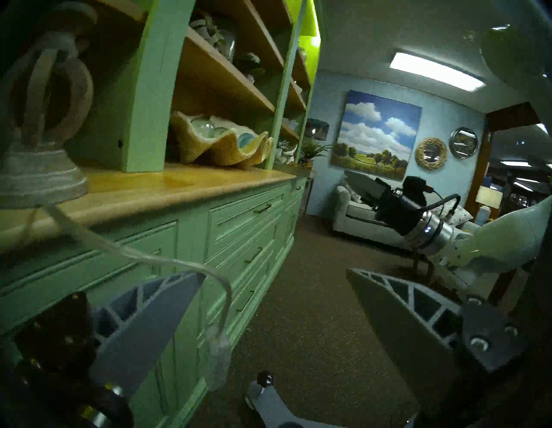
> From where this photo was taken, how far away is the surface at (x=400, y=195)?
about 0.377 meters
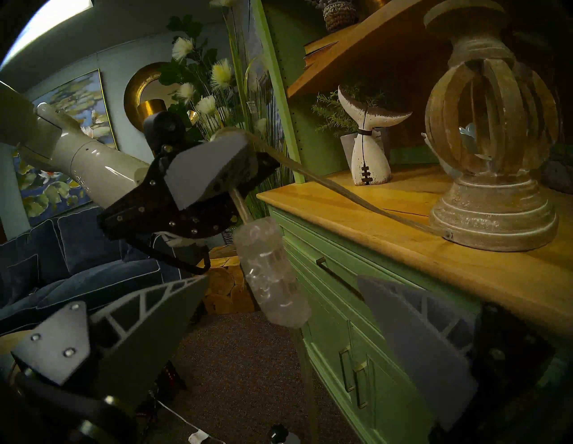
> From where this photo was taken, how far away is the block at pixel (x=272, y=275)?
about 0.115 meters
